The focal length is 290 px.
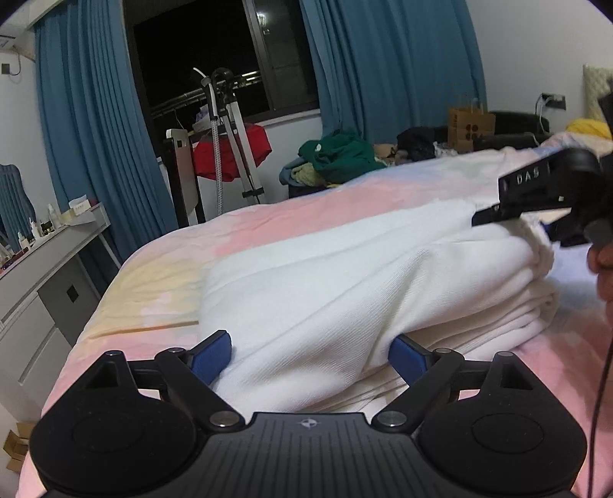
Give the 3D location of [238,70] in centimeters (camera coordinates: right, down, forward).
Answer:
(-47.9, -131.4, 157.1)

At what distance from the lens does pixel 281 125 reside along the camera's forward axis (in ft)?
5.505

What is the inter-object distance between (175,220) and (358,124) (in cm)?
134.1

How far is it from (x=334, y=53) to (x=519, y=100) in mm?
1306

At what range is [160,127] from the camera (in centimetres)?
169.1

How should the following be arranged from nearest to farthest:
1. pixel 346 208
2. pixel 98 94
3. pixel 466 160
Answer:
1. pixel 346 208
2. pixel 466 160
3. pixel 98 94

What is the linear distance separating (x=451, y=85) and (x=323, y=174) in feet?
4.315

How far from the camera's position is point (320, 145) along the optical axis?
1.436 metres

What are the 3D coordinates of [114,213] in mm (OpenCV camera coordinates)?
(-1317, -345, 1589)

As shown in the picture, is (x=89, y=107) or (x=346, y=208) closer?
(x=346, y=208)

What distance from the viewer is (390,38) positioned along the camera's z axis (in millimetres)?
1414

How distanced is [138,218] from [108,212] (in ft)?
0.772

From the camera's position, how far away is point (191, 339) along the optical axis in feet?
0.951

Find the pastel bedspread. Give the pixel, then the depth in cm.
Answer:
[153,291], 40.6 cm

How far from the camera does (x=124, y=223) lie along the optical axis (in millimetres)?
1635

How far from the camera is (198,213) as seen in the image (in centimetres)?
136.5

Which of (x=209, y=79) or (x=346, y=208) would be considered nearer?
(x=346, y=208)

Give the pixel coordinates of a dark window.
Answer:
(199, 58)

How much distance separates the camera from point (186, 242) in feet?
1.870
